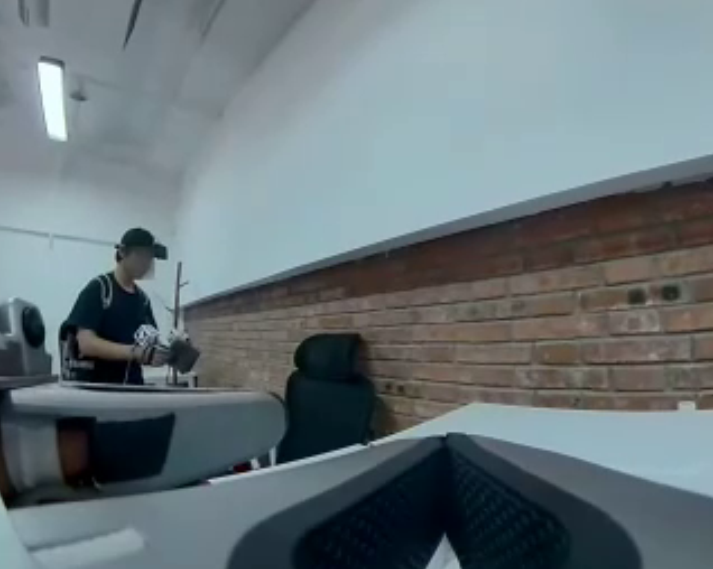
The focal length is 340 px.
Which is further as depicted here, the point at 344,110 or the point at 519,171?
the point at 344,110

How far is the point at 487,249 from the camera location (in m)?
0.871

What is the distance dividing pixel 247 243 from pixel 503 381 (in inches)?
64.04

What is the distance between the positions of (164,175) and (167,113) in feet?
4.659

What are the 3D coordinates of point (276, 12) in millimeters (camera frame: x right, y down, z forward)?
(-622, -1765, 1920)

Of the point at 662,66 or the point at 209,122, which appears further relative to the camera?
the point at 209,122

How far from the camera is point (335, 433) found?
1.135 m

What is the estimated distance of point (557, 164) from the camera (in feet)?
1.945

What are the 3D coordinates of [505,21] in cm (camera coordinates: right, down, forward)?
(36.1, -72.0, 70.4)

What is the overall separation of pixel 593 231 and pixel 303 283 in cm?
132.4

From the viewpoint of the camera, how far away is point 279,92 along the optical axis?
1.919 metres

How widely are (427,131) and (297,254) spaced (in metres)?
0.782

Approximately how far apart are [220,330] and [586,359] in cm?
270.2

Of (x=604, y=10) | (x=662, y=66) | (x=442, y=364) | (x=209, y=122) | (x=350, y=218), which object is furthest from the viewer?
(x=209, y=122)

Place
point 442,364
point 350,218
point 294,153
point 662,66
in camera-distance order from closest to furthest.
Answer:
point 662,66 < point 442,364 < point 350,218 < point 294,153

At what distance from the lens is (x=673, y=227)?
0.491 meters

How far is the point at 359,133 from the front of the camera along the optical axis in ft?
3.868

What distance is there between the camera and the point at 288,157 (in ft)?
5.440

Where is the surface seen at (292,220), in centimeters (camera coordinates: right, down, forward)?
(-28.9, -28.2, 153.1)

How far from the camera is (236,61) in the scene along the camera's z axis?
2.401 meters

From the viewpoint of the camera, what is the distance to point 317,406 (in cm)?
125.5

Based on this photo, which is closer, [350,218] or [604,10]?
[604,10]

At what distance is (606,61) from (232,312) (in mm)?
2605
